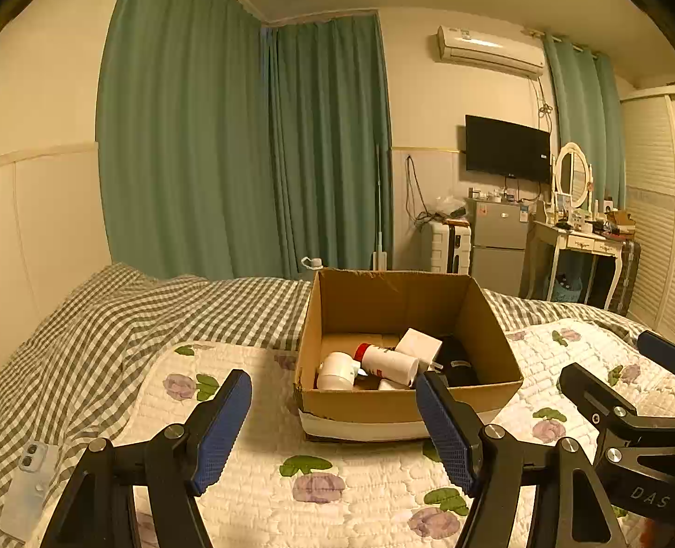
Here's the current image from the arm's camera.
Tell me the distance from the camera to the white boxy block at pixel <418, 344>.
Answer:
About 34.5cm
Which one is less deep in the scene, the red cap at pixel <361, 352> or the spot at <418, 91>?
Answer:
The red cap at pixel <361, 352>
Answer this for the image: the spot at <414, 98> closer to the camera than the cardboard box at pixel <404, 403>?
Answer:
No
What's the distance from my viewpoint to the spot at <229, 292>?
Answer:
About 54.6cm
